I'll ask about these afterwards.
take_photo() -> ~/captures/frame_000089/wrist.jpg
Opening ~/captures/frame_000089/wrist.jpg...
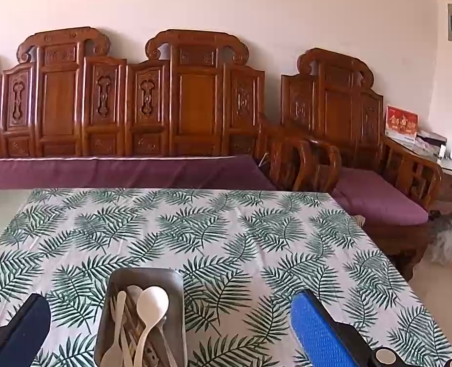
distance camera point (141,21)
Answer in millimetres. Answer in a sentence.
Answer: Along the camera's viewing axis, point (141,21) is 1354 millimeters out.
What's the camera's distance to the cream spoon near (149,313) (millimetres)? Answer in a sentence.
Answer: The distance from the camera to the cream spoon near (149,313) comes out to 429 millimeters.
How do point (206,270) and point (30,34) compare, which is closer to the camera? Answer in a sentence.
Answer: From the camera's viewpoint, the closer of point (206,270) and point (30,34) is point (206,270).
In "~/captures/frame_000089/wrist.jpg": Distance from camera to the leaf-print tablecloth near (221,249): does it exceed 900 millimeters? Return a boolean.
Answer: false
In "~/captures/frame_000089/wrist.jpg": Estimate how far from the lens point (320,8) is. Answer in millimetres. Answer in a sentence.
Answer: The camera is separated from point (320,8) by 1480 millimeters.
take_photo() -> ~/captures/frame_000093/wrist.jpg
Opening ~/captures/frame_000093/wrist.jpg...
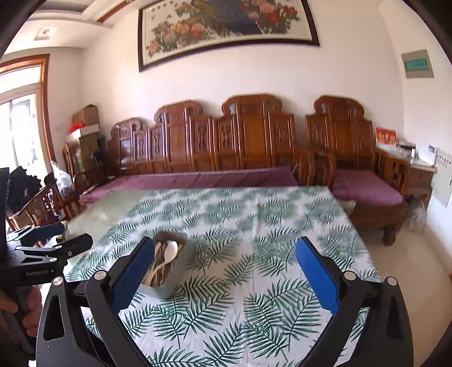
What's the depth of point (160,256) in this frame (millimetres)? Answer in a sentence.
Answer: Point (160,256) lies at roughly 481 millimeters from the camera.
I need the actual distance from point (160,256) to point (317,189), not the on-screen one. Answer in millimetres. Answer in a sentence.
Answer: Taking depth into account, point (160,256) and point (317,189) are 752 millimeters apart.
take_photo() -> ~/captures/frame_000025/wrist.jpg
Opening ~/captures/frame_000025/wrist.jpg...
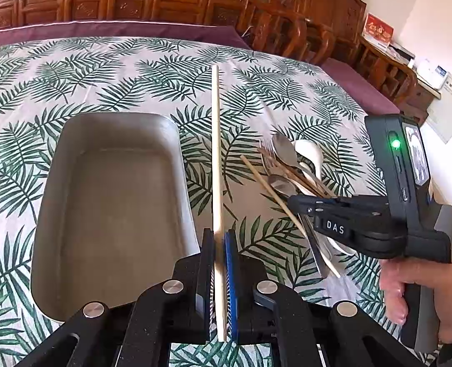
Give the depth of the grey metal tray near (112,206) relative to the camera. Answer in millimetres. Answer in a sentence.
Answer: Measured from the camera, the grey metal tray near (112,206) is 238 millimeters away.
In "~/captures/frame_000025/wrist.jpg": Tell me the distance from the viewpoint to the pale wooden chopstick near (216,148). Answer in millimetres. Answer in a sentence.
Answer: The pale wooden chopstick near (216,148) is at a depth of 166 millimeters.
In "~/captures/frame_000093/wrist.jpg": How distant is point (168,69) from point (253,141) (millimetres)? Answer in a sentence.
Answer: The direct distance between point (253,141) and point (168,69) works out to 1145 millimeters.
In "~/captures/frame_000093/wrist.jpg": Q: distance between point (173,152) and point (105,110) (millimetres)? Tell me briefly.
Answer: Straight-line distance, point (173,152) to point (105,110): 1234 millimeters.
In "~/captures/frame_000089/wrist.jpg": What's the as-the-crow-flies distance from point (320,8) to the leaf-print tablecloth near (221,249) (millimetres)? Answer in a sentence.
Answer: Point (320,8) and the leaf-print tablecloth near (221,249) sit about 1540 millimeters from each other.
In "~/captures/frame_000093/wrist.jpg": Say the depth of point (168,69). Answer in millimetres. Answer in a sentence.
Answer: The camera sees point (168,69) at a depth of 1375 millimeters.
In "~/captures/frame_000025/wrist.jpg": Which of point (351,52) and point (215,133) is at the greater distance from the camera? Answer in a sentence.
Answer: Ranking point (351,52) and point (215,133) by depth, the farther comes out as point (351,52).
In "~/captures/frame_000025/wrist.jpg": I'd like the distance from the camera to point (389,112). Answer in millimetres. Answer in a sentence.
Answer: The range from the camera to point (389,112) is 1017 millimeters.
